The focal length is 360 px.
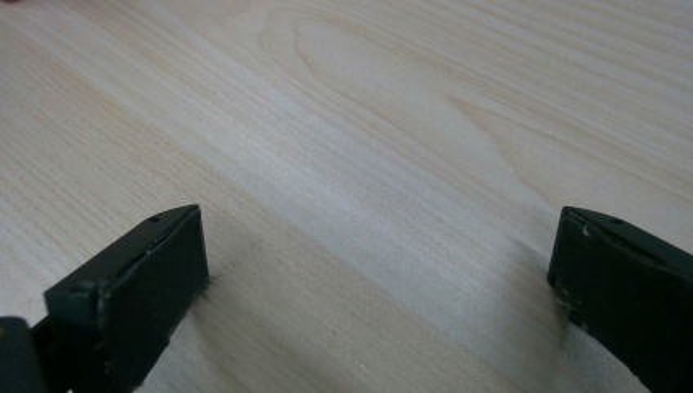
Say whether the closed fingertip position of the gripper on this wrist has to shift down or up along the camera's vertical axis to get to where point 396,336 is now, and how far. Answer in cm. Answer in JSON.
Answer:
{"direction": "down", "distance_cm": 3.0}

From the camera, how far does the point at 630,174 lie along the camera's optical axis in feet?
0.370

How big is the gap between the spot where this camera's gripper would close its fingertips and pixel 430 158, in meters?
0.027

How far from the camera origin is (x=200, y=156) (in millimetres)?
116

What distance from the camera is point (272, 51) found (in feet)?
0.450

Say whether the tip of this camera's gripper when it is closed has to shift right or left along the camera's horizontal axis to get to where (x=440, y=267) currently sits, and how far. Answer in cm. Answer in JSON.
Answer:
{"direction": "right", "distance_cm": 1.8}

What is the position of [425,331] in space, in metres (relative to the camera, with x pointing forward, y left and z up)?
(0.093, -0.021, -0.035)

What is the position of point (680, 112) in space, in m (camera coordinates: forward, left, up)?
(0.123, -0.117, 0.029)

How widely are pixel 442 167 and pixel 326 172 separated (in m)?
0.037

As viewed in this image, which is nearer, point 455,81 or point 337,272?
point 337,272

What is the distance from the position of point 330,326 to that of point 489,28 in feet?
0.422

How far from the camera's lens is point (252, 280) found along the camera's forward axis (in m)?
0.099

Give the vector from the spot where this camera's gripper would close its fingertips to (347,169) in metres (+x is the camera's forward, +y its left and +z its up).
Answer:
(0.002, 0.008, 0.015)

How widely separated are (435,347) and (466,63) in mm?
102

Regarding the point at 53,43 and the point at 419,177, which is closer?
the point at 419,177

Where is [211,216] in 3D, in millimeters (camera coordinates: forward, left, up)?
(107, 41, -6)

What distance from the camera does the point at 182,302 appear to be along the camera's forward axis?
7.4 cm

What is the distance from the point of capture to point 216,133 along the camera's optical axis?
0.121 metres

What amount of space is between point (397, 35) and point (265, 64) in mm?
53

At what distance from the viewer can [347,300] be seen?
0.096m

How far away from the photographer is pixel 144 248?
0.064 meters

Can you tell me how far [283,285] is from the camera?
98 millimetres

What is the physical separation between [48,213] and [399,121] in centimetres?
11.5

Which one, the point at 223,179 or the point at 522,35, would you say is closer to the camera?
the point at 223,179
